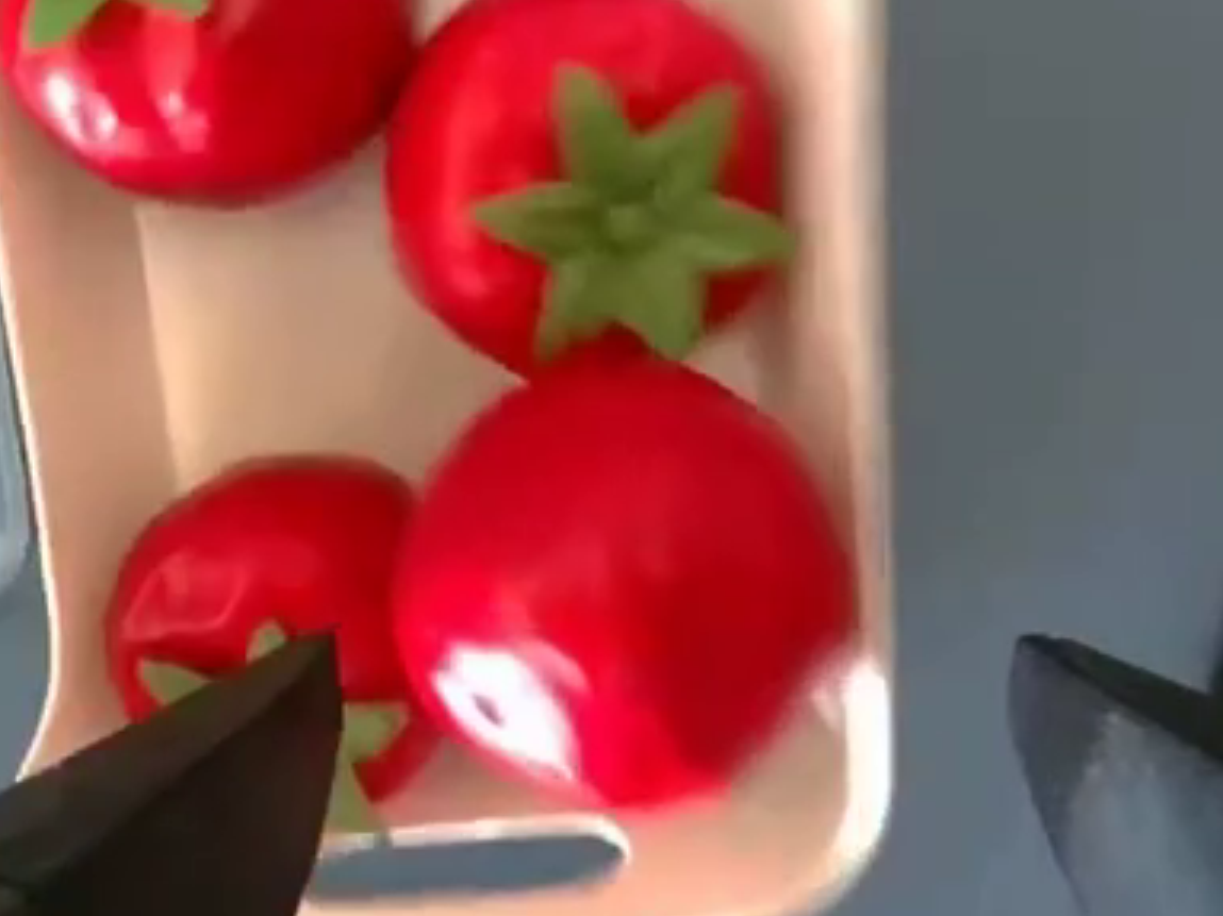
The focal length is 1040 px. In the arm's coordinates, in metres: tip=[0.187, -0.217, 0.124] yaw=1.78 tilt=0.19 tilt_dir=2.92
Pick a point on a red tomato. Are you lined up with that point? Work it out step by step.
Red tomato: at (624, 595)
Going straight down, the gripper lands at: (644, 597)
Offset right in the picture ~ -0.003 m
Offset up in the picture ~ 0.000 m
Picture right, in the arm's axes = (cos(yaw), sin(yaw)) = (cos(1.78), sin(1.78)) = (-0.208, 0.978)
Picture up, in the arm's axes = (-sin(yaw), cos(yaw)) = (-0.978, -0.208)
Move = offset right * picture right + offset up * picture up = -0.003 * (-0.208, 0.978) + 0.000 * (-0.978, -0.208) = (0.001, -0.003) m
Goal = tip + move = (0.187, -0.217) + (0.001, -0.003) = (0.188, -0.220) m
Length of the move = sqrt(0.001**2 + (-0.003)**2) = 0.003 m
Lined up (within 0.02 m)? 0.003 < 0.02, so yes
